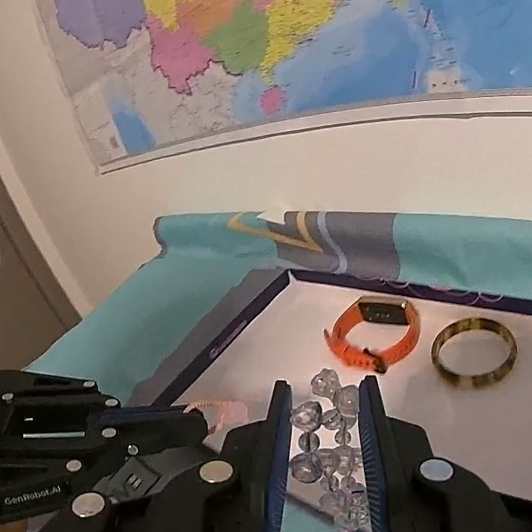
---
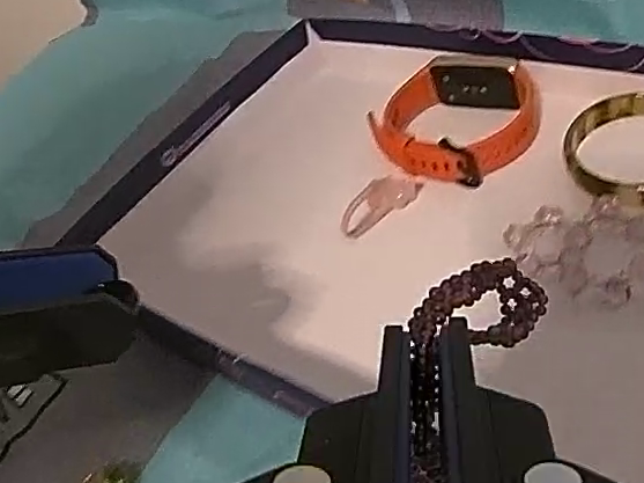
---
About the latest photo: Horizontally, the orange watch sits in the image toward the right.
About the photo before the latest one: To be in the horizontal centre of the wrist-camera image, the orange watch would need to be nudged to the left.
